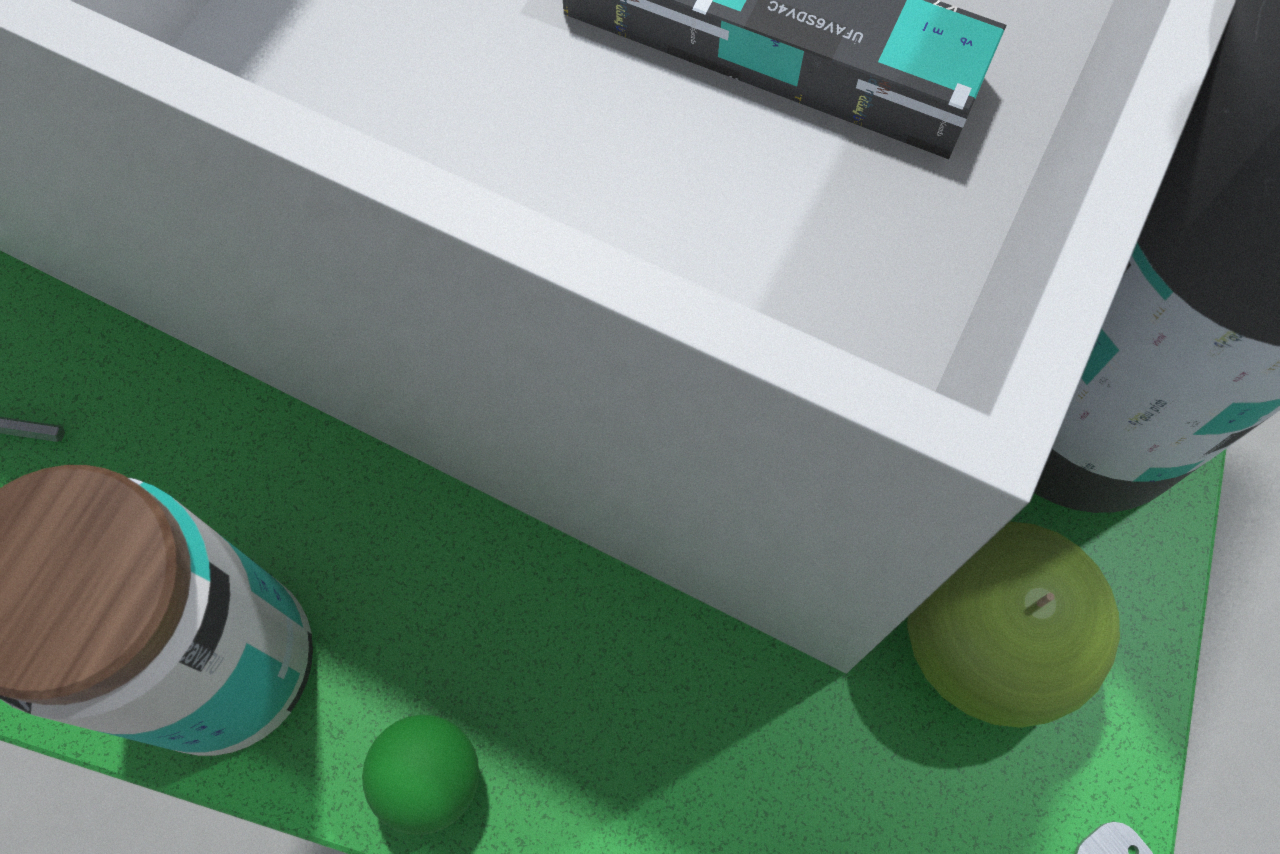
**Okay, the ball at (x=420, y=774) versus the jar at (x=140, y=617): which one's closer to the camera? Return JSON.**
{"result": "jar"}

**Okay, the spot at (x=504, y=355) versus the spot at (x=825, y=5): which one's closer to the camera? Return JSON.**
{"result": "spot at (x=504, y=355)"}

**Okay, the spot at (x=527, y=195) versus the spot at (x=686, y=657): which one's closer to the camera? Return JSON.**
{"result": "spot at (x=686, y=657)"}

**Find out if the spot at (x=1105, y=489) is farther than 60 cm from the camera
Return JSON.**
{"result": false}

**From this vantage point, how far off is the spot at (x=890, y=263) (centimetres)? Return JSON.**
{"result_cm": 49.5}

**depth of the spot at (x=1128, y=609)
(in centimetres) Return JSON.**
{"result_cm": 44.7}

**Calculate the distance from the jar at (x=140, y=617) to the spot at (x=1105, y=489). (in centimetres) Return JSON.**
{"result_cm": 33.0}

